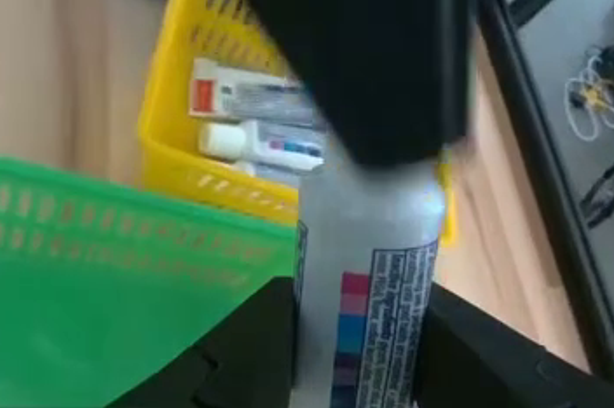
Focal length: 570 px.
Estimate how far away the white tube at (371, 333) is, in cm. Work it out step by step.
Physical size ~ 1.9 cm
Edges: (295, 327), (418, 337)
Size in pixels = sqrt((418 - 295)**2 + (337 - 327)**2) = 123 px
Distance from the camera = focal length * physical size / size in pixels = 570 * 1.9 / 123 = 8.8 cm
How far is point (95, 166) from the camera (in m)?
0.257
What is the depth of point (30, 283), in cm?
22.1
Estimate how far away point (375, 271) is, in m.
0.082
